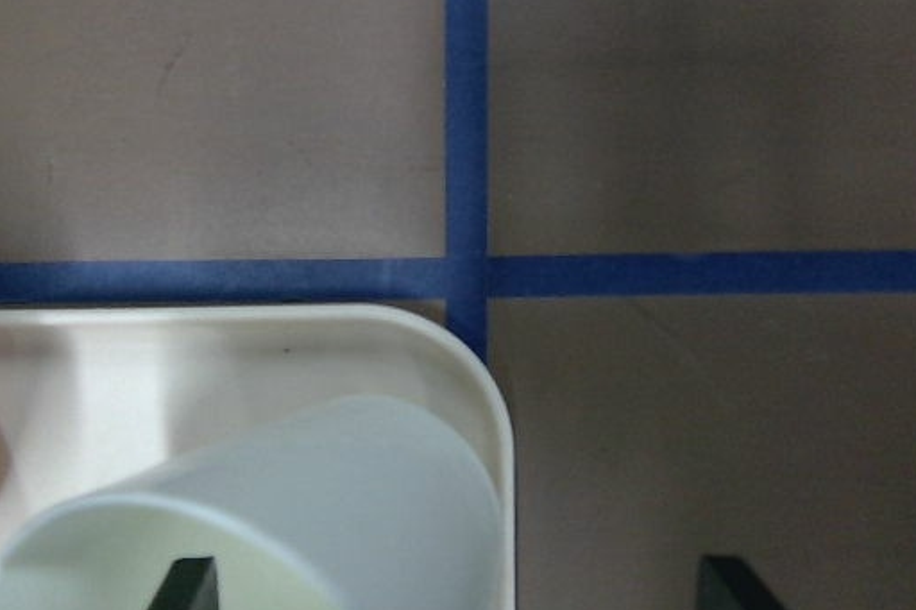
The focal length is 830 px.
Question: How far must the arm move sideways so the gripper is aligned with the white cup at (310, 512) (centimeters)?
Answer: 2.9 cm left.

